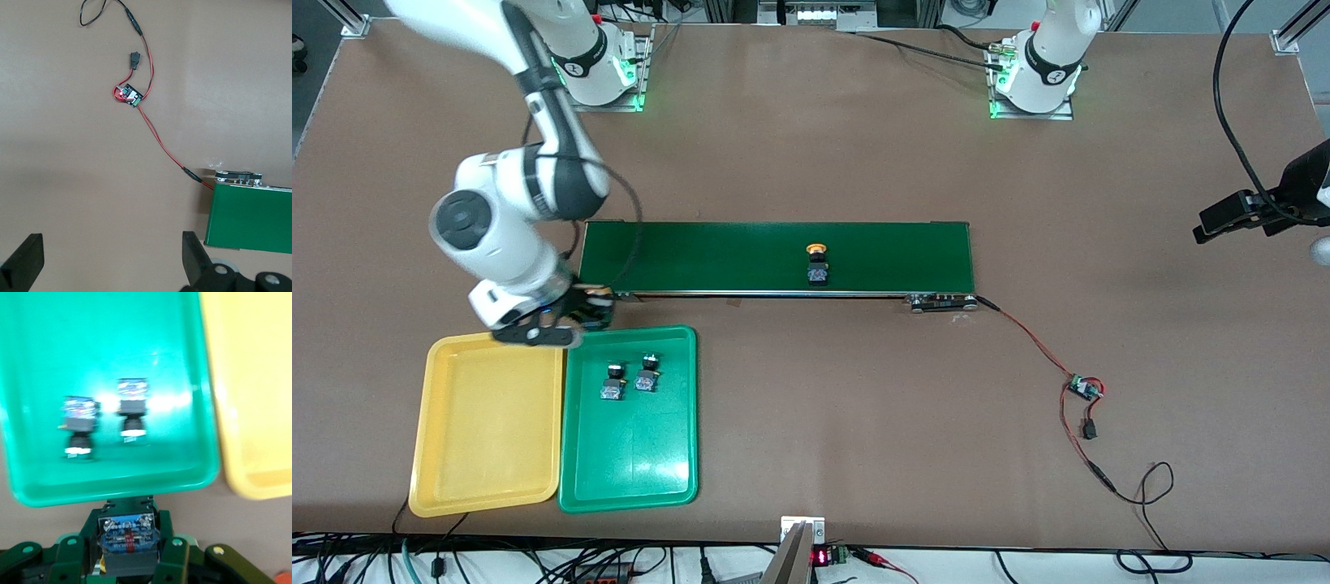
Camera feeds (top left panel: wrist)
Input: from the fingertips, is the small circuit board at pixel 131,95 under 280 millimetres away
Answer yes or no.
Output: No.
